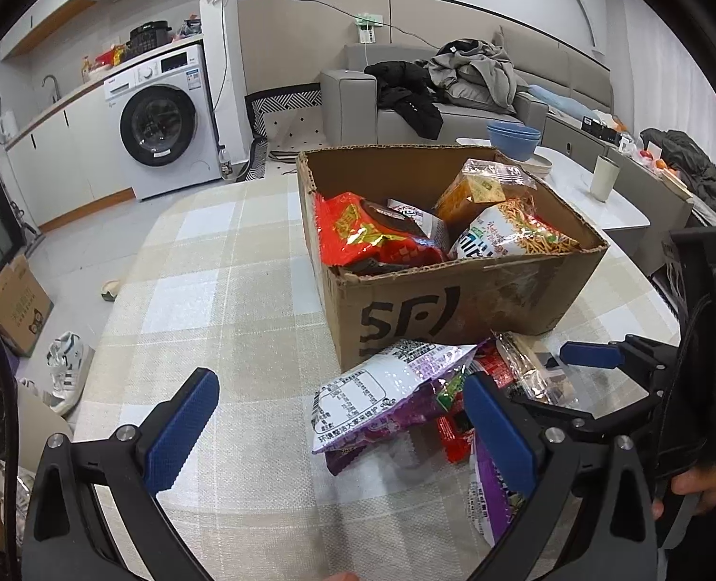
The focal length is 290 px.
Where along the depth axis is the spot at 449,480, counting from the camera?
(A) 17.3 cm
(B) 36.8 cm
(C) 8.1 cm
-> A
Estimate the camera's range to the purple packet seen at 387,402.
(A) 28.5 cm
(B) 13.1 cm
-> B
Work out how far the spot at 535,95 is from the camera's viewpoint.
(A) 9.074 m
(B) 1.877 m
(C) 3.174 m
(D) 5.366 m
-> B
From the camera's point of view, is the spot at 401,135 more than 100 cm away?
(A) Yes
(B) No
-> A
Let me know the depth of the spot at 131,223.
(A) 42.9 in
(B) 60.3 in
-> B
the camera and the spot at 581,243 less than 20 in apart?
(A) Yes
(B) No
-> A
